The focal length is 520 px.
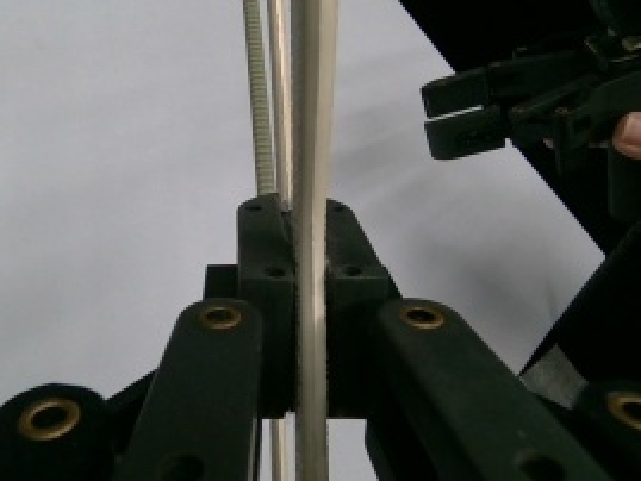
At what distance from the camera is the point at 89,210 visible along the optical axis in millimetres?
270

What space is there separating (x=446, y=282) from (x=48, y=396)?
38.3 cm

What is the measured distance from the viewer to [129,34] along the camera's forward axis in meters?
0.343

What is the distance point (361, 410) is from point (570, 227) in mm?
539

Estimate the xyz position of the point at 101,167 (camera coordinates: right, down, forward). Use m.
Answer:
(-0.126, -0.042, 0.285)

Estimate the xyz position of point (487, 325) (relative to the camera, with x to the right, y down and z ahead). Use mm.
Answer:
(128, 66, 422)

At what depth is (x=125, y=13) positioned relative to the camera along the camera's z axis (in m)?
0.349

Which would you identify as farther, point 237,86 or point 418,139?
point 418,139

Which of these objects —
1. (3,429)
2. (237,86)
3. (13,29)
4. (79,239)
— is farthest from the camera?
(237,86)

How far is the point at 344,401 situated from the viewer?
0.088 m

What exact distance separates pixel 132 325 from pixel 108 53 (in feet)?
0.606

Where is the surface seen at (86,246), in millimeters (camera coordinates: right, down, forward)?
(-123, 3, 260)

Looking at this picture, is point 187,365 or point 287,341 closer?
point 187,365

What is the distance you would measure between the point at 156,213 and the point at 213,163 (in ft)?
0.196

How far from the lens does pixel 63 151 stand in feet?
0.903

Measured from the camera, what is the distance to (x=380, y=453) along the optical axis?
81 millimetres

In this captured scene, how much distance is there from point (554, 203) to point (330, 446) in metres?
0.396

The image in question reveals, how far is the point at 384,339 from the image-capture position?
0.076 m

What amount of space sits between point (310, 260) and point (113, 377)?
19.5cm

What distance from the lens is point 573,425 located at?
0.220 feet

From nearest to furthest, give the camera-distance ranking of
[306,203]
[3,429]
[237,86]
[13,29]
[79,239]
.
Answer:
[3,429], [306,203], [79,239], [13,29], [237,86]

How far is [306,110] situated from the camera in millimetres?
72
